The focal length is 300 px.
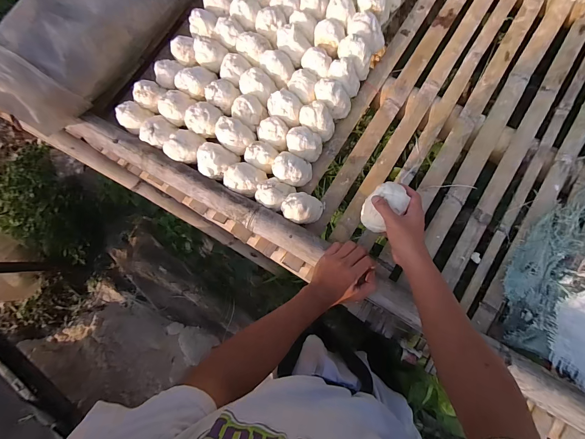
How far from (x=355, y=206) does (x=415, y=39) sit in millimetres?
471

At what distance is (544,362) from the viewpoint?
559 mm

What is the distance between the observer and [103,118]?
29.13 inches

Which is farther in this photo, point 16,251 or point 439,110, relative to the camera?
point 16,251

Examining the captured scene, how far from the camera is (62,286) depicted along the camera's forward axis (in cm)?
134.1

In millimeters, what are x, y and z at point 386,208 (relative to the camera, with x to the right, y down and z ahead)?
(167, -20, 530)

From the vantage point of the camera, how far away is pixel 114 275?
139.3 cm

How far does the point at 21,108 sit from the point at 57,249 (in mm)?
881

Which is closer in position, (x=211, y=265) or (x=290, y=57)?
(x=290, y=57)

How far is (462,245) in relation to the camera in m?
0.652

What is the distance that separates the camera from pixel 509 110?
706 millimetres

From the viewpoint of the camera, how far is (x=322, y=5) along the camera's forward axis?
0.722m

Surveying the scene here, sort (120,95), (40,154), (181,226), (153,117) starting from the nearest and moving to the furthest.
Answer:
(153,117)
(120,95)
(181,226)
(40,154)

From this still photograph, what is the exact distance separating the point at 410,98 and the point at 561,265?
1.598 ft

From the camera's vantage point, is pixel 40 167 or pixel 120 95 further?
pixel 40 167

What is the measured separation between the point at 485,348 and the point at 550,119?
620mm

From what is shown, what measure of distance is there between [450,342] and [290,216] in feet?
1.138

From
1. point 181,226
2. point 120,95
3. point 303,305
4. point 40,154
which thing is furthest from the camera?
point 40,154

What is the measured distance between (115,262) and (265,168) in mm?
1121

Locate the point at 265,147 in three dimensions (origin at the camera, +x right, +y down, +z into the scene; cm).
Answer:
(-5.9, -16.2, 66.8)

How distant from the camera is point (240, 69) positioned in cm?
68.9

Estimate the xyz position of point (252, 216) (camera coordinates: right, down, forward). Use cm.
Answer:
(-8.2, -0.7, 61.2)

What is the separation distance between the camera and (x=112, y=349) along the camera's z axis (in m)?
1.255
